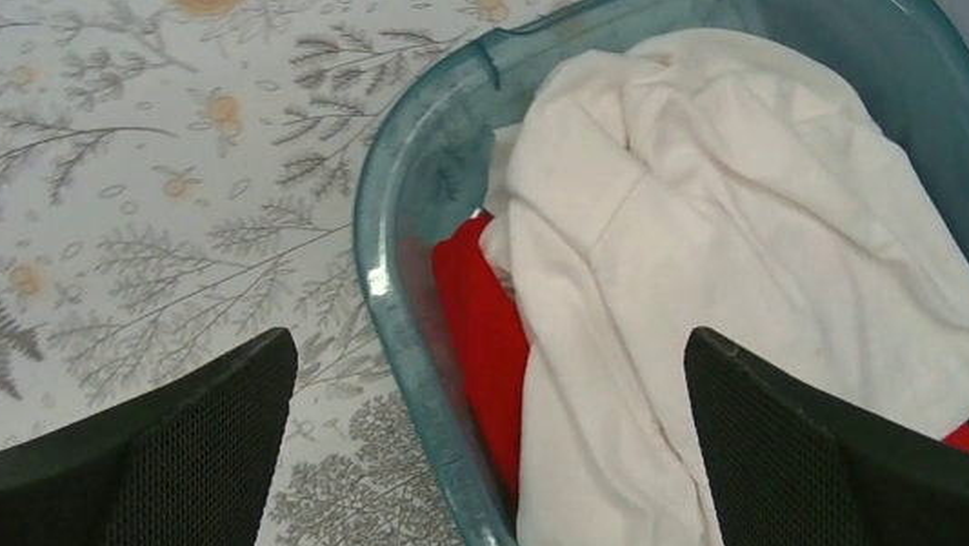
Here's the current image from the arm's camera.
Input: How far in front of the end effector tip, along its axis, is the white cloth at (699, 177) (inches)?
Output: 4.7 in
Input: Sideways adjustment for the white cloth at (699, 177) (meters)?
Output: 0.079 m right
